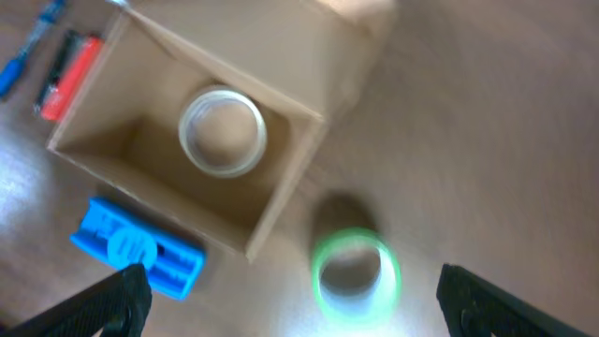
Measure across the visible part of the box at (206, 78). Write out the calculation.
Physical size ≈ 19.8 cm
Edges: (114, 22), (316, 146)
Size in the image = √((316 − 114)² + (146 − 22)²) = 237 px
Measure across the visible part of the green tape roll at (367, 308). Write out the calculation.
Physical size ≈ 8.9 cm
Edges: (313, 277), (401, 277)
Size in the image = 401 − 313 = 88 px
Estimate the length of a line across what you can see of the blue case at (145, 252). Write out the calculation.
Physical size ≈ 14.2 cm
Edges: (83, 219), (195, 279)
Size in the image = √((195 − 83)² + (279 − 219)²) = 127 px
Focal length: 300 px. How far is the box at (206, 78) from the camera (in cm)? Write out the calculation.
Depth = focal length × physical size / size in the image = 300 × 19.8 / 237 = 25.1 cm
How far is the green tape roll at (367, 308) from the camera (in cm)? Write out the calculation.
Depth = focal length × physical size / size in the image = 300 × 8.9 / 88 = 30.3 cm
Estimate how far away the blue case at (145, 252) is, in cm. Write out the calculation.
Depth = focal length × physical size / size in the image = 300 × 14.2 / 127 = 33.5 cm
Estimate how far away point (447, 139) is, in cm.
35.4
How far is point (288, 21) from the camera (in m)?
0.291
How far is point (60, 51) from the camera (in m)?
0.350
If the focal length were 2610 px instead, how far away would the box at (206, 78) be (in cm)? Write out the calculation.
Depth = focal length × physical size / size in the image = 2610 × 19.8 / 237 = 218.1 cm
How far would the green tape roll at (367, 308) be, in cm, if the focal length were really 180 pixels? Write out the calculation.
Depth = focal length × physical size / size in the image = 180 × 8.9 / 88 = 18.2 cm
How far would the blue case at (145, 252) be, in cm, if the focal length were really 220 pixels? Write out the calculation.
Depth = focal length × physical size / size in the image = 220 × 14.2 / 127 = 24.6 cm
